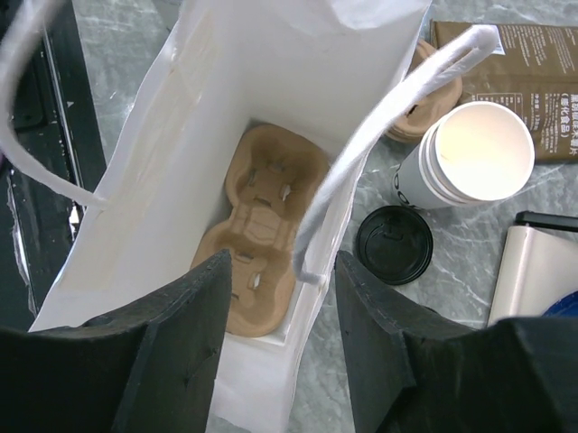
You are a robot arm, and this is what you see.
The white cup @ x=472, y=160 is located 23 cm from the end effector's fingertips.
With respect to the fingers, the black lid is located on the right.
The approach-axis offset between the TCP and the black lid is 17 cm.
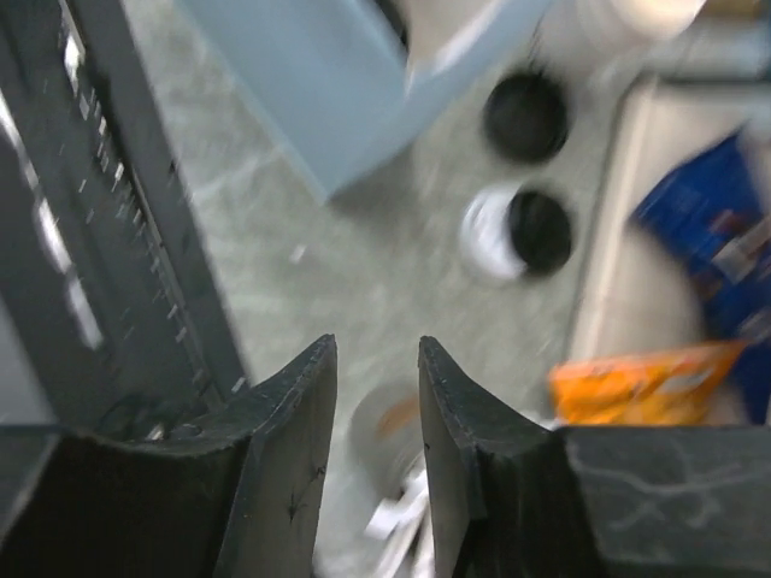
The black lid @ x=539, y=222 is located 34 cm from the end effector's fingertips.
